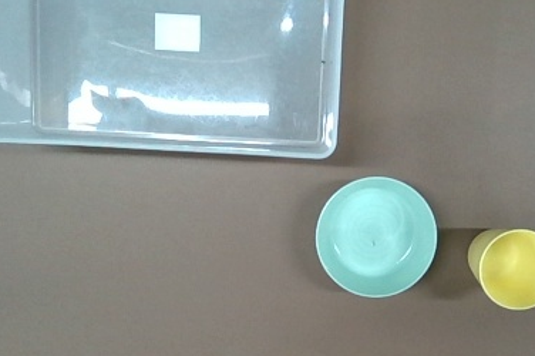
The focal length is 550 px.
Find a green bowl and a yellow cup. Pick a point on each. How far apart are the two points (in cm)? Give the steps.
Green bowl: pixel (376, 234), depth ≈ 58.7 cm
Yellow cup: pixel (515, 265), depth ≈ 56.2 cm
Offset in the image plane ≈ 14.4 cm
Depth offset = 58.7 - 56.2 = 2.5 cm
Total distance = sqrt(offset in the image plane^2 + depth offset^2) = sqrt(14.4^2 + 2.5^2) = 14.6 cm
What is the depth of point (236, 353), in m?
0.599
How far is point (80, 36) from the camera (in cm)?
54.7
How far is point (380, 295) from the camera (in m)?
0.553
